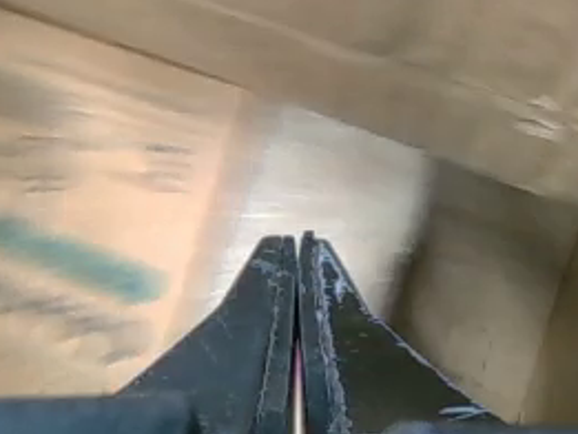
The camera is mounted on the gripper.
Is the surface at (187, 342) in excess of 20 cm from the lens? no
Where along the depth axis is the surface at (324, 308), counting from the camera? 10.9 cm
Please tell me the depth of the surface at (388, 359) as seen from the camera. 9.4 cm
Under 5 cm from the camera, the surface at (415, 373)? no
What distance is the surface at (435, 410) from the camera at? 8.0 cm
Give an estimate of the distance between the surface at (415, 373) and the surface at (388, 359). 0.4 cm
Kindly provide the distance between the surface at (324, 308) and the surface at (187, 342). 1.9 cm
